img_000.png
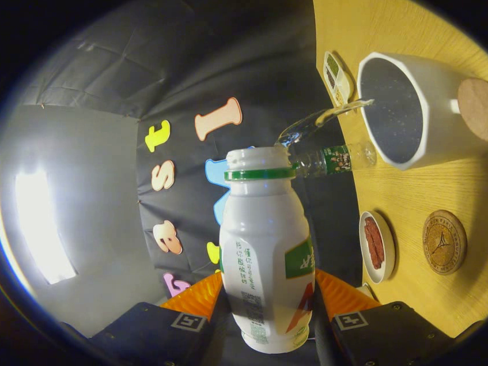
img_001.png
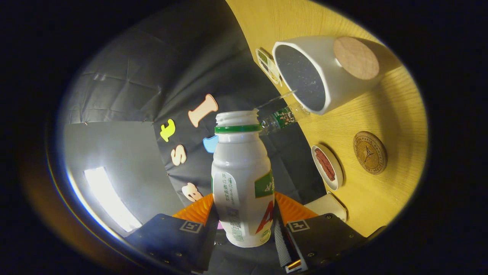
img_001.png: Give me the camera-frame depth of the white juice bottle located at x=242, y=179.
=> The white juice bottle located at x=242, y=179 sits about 83 mm away.
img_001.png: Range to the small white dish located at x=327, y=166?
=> The small white dish located at x=327, y=166 sits about 339 mm away.
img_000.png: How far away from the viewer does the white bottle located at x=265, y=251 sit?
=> Approximately 79 mm.
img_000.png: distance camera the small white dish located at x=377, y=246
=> The small white dish located at x=377, y=246 sits about 303 mm away.
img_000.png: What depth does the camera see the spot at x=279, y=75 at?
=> Maybe 730 mm.
